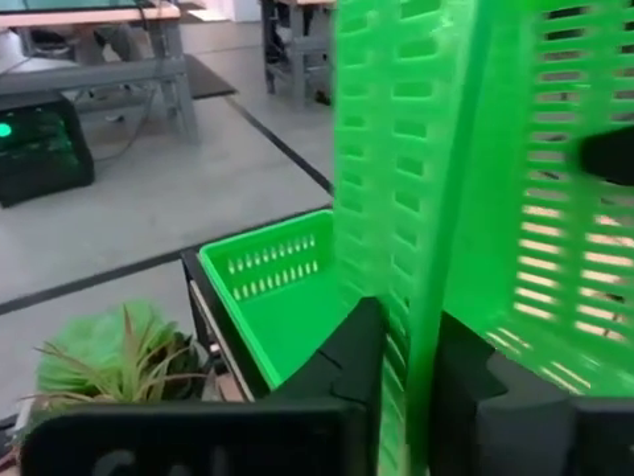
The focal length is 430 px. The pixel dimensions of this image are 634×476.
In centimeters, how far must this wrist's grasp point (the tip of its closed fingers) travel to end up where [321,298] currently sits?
24.7

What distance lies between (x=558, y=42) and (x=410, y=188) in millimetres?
111

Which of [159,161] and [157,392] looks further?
[159,161]

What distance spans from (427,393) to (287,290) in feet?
0.949

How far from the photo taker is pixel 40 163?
2.448m

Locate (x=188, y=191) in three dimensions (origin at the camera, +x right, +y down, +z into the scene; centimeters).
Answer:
(-77.8, -28.5, 268.3)

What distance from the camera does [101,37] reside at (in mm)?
3262

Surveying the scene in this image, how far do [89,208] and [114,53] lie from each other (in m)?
1.455

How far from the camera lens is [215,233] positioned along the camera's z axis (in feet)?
7.564

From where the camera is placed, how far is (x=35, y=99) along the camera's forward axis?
235.4cm

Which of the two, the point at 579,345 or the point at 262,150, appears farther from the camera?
the point at 262,150

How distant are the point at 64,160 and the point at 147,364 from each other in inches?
102.75

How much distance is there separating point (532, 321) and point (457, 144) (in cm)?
13.0

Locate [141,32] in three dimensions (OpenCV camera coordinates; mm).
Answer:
(-1275, -1507, 3245)

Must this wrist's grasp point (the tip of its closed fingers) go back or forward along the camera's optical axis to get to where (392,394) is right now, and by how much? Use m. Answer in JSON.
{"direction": "back", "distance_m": 0.018}

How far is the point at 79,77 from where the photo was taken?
2.933m

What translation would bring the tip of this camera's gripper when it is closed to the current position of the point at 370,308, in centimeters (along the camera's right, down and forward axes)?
(-0.7, -0.4, -1.3)

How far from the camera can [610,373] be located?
0.493 feet

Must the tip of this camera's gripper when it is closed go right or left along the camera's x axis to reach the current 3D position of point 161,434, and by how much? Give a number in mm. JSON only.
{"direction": "left", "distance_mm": 32}

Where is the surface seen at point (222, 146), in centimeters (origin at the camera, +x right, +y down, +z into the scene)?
(-69.0, -67.9, 324.0)

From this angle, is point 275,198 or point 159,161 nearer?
point 275,198

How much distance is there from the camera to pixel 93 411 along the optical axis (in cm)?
3.7

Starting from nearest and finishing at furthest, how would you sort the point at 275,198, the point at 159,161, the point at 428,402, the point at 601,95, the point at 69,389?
the point at 428,402 → the point at 601,95 → the point at 69,389 → the point at 275,198 → the point at 159,161

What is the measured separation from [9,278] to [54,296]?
0.295 metres

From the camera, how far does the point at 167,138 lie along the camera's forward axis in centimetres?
335.5

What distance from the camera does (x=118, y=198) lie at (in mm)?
2599

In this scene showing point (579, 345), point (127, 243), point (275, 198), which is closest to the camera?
point (579, 345)
